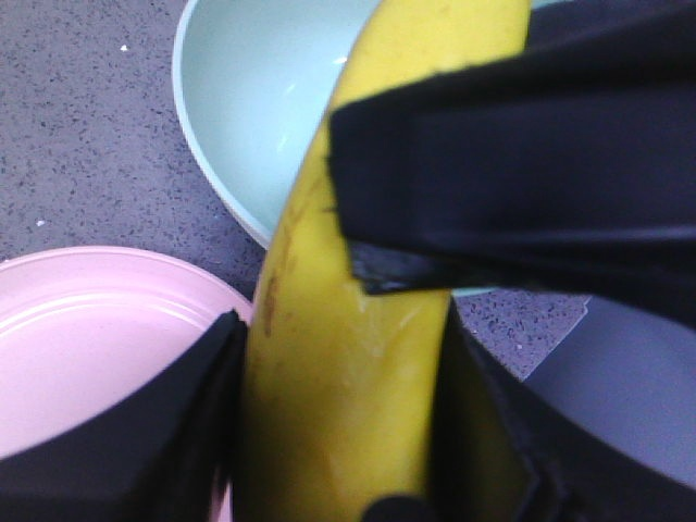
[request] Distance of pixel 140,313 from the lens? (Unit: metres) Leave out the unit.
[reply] 0.261
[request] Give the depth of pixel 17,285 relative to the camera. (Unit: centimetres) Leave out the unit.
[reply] 24.6
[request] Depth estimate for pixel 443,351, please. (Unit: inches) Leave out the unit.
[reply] 4.3
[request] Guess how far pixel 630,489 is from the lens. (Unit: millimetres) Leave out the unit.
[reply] 65
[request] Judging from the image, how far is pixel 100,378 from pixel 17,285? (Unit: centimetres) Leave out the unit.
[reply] 5.7
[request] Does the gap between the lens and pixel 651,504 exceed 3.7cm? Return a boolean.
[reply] true
